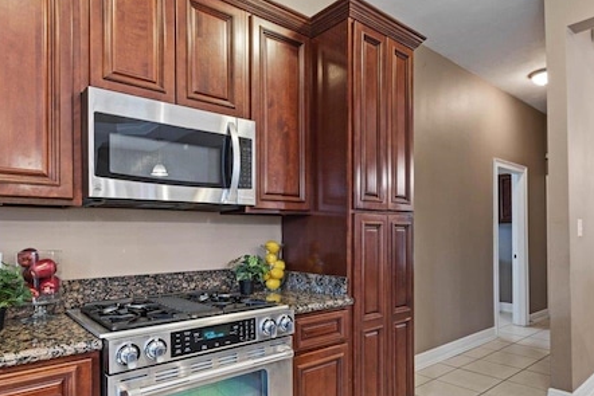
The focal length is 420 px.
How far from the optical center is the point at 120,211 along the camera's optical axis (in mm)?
2197

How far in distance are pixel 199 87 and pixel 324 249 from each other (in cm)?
112

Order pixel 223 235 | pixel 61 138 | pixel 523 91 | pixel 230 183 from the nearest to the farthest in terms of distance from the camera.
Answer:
pixel 61 138 < pixel 230 183 < pixel 223 235 < pixel 523 91

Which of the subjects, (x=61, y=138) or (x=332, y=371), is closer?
(x=61, y=138)

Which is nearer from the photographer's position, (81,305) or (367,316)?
(81,305)

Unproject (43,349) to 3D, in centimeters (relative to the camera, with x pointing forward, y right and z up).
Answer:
(136, -82, -50)

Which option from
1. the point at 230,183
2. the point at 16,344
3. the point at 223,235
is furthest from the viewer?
the point at 223,235

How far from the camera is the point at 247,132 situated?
7.36 ft

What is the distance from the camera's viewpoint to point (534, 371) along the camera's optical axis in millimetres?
3677

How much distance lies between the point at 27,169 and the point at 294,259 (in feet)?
5.02

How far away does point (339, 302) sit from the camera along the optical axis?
2243 millimetres

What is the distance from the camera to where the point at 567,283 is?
289 centimetres

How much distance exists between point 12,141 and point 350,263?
1.65 metres

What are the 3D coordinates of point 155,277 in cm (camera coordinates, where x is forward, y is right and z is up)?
(227, -76, -43)

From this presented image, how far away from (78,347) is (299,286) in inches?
55.4

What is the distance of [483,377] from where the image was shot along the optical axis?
3.54m

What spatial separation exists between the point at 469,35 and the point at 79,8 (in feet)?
10.9

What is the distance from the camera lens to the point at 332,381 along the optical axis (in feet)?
7.25

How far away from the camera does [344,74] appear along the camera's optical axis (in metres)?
2.43

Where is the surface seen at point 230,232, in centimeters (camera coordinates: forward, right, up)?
(261, -41, -22)

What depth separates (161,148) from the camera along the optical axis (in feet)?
6.42

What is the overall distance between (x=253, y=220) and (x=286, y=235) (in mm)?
247

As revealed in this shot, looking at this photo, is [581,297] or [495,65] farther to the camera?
[495,65]
